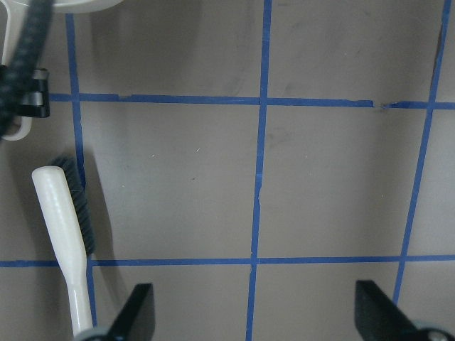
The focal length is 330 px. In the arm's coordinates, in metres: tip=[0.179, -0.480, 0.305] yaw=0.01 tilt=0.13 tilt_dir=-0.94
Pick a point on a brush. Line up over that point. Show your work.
Brush: pixel (59, 188)
Where the gripper would land: (221, 169)
Gap right in the image ~ -0.198 m
Gap up in the image ~ -0.006 m
Image right, in the arm's axes = (cos(yaw), sin(yaw)) = (cos(0.01), sin(0.01)) = (1.000, 0.010)
Image up, in the arm's axes = (-sin(yaw), cos(yaw)) = (-0.010, 1.000)
Move = gap right * image right + gap up * image up = -0.198 * (1.000, 0.010) + (-0.006) * (-0.010, 1.000) = (-0.198, -0.008) m
New position = tip + move = (0.179, -0.480) + (-0.198, -0.008) = (-0.019, -0.488) m
Length of the move = sqrt((-0.198)**2 + (-0.008)**2) = 0.198 m
Already lined up (within 0.02 m)? 0.198 >= 0.02, so no
